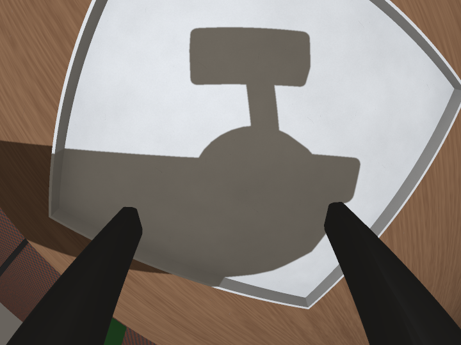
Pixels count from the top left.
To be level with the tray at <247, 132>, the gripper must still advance 7.2 cm.
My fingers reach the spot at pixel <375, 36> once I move 10.3 cm to the right, 9.6 cm up and 7.5 cm forward.
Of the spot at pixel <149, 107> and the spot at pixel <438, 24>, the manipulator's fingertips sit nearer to the spot at pixel <149, 107>.
